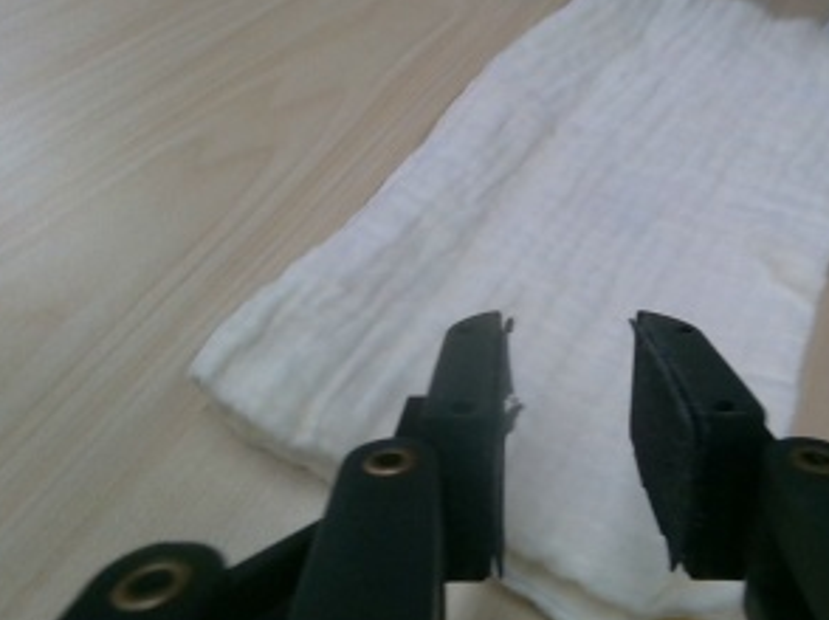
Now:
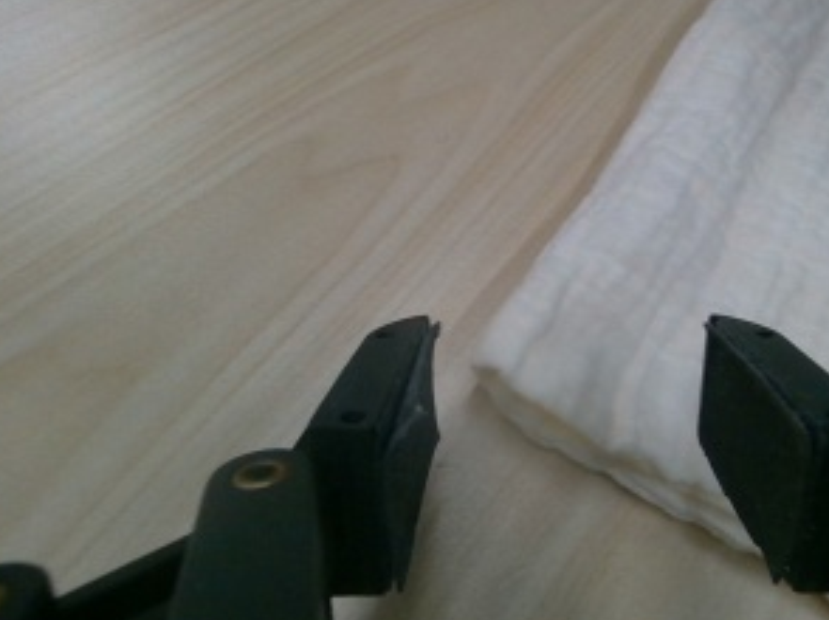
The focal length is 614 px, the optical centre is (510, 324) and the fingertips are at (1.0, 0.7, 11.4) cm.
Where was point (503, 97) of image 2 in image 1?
[357, 97]
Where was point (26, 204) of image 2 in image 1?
out of view
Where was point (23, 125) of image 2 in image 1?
out of view
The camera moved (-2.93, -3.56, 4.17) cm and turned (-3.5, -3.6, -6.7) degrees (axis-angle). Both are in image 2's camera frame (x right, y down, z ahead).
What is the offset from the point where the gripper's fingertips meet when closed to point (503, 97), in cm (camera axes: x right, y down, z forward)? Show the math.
In image 1: (357, 97)
Lens distortion: small
Without the rotation = (357, 97) rotated by (3.5, 3.6, 6.7) degrees = (424, 42)
Disparity in x = 424 − 503 = -79 px
Pixels from centre = 424 − 510 = -86 px
Depth = (focal length × move right − pixels from centre × move ahead) ÷ disparity = (614 × (-2.93) − (-86) × 4.17) ÷ (-79) = (-1799.02 − (-358.62)) ÷ (-79) = -1440.4 ÷ (-79) = 18.2 cm
Right of the camera = (x − centre x) × depth ÷ focal length = (503 − 510) × 18.2 ÷ 614 = -0.2 cm
Down from the camera = (y − centre y) × depth ÷ focal length = (97 − 324) × 18.2 ÷ 614 = -6.7 cm
Offset = (right, down, depth) − fingertips = (-0.2, -6.7, 18.2) − (1.0, 0.7, 11.4) = (-1.2, -7.4, 6.8) cm
Between the fingers? no
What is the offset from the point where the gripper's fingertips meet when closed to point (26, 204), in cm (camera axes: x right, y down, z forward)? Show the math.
In image 1: out of view, so can't triangulate
Estimated depth ≈ 14.1 cm
Right of the camera ≈ -11.3 cm
Down from the camera ≈ -2.8 cm
Offset = (right, down, depth) − fingertips = (-11.3, -2.8, 14.1) − (1.0, 0.7, 11.4) = (-12.3, -3.5, 2.7) cm
Between the fingers? no
